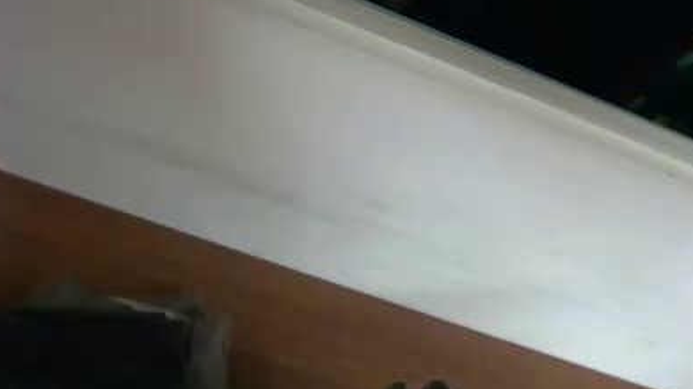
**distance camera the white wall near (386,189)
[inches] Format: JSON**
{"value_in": 28.0}

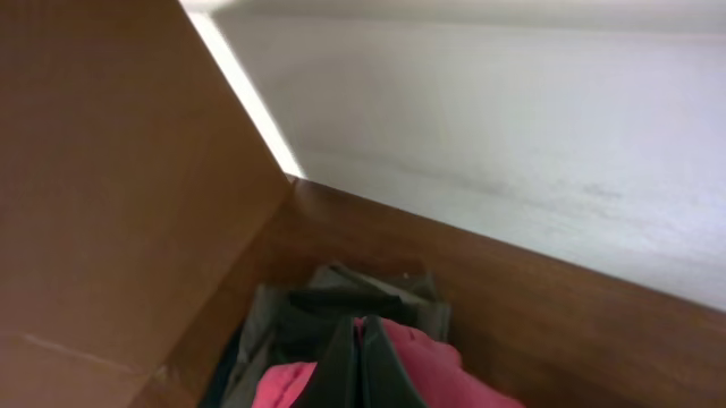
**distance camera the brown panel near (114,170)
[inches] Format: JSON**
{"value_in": 18.4}

